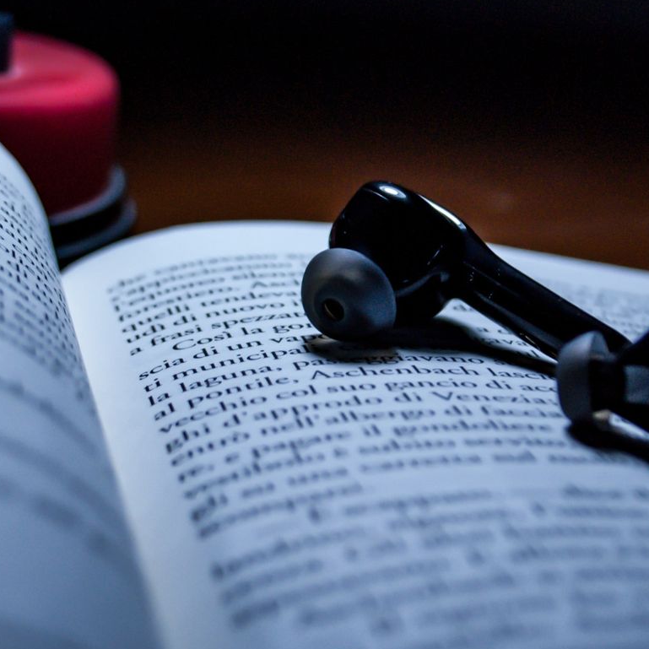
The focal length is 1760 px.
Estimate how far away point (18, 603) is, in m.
0.175
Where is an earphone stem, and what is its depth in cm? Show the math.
Location: (527, 304)
Edges: (463, 268), (617, 351)
Size in the image = sqrt((617 - 463)^2 + (351 - 268)^2) = 175 px
Actual size: about 2.5 cm
Depth = focal length * actual size / size in the image = 1760 * 2.5 / 175 = 25.1 cm
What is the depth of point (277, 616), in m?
0.188
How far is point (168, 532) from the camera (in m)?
0.204
